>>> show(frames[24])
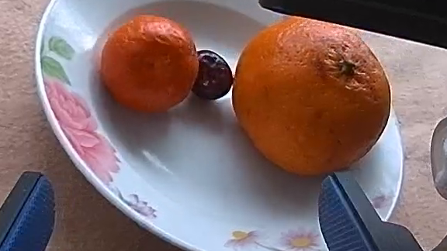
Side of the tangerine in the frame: left.
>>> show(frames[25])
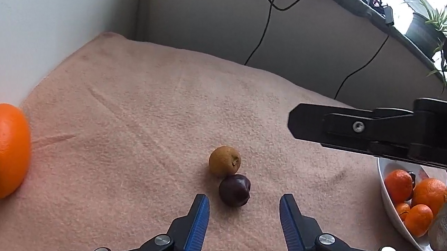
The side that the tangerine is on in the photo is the right.
